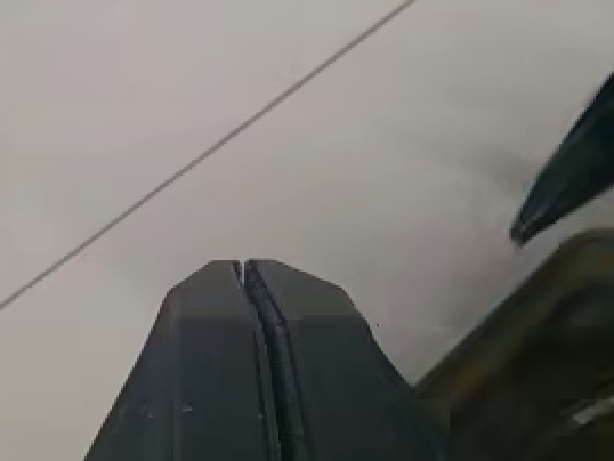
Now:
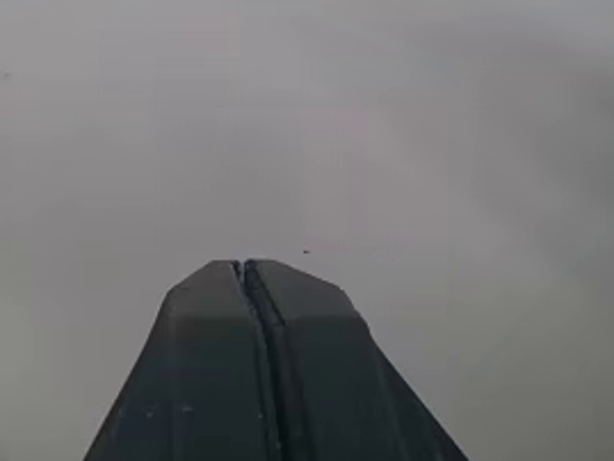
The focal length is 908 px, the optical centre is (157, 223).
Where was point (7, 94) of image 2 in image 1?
out of view
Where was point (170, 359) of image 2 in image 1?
on the gripper
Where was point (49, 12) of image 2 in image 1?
out of view
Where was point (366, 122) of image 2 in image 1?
hidden
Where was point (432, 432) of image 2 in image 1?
on the gripper
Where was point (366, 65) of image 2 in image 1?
hidden
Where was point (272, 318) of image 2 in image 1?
on the gripper
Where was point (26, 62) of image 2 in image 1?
out of view
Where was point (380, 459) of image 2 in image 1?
on the gripper
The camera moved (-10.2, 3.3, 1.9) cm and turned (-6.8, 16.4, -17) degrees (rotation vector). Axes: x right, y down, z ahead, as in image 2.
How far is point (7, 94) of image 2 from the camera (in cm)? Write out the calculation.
In image 1: out of view, so can't triangulate
Depth by eye ≈ 18.1 cm
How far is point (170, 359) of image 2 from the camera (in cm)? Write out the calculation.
In image 1: it moves with the camera, so can't triangulate
Depth by eye ≈ 7.3 cm
